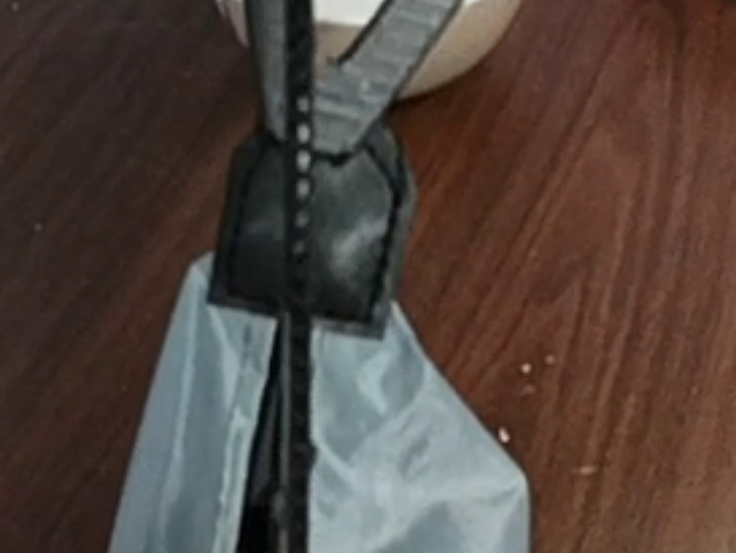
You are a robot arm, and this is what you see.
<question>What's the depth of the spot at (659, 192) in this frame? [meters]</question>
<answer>0.290</answer>
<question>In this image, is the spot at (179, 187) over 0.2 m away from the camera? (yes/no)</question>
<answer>Yes.</answer>
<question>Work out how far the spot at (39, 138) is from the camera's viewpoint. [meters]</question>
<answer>0.315</answer>
